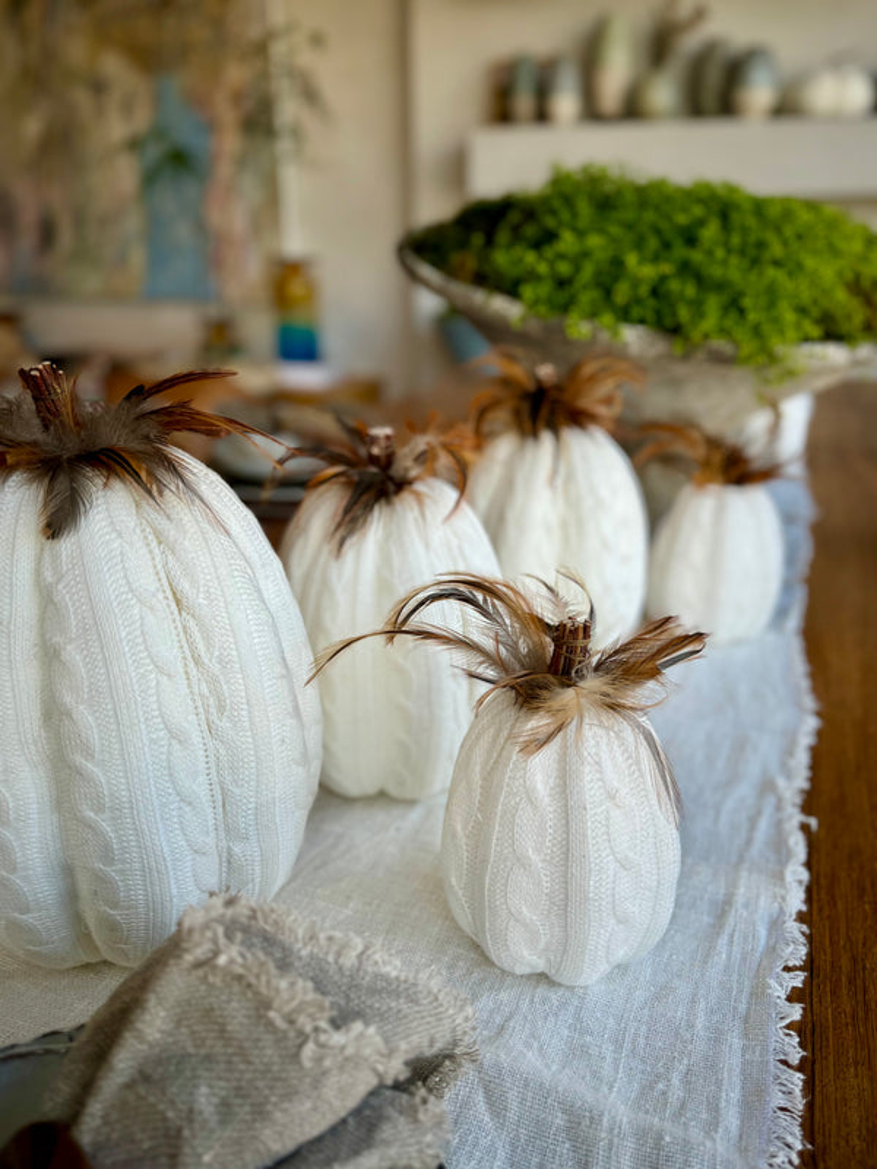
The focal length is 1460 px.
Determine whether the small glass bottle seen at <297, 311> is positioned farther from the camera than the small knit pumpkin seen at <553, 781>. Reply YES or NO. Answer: YES
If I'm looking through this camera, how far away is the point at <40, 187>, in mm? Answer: About 2852 millimetres from the camera.
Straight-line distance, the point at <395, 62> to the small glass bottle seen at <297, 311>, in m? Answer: They're about 0.571 metres apart.
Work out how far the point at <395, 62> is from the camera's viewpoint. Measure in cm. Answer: Roughly 276.6 centimetres from the viewpoint.
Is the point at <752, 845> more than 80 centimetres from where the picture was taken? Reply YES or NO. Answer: NO
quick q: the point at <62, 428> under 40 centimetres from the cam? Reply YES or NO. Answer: NO
